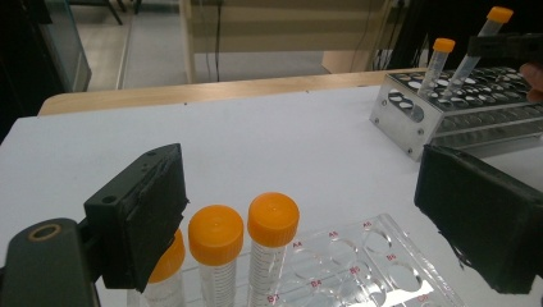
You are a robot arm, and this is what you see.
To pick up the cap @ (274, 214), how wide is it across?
Somewhere near 0.8 inches.

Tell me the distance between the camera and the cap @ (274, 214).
Its depth is about 4.4 inches.

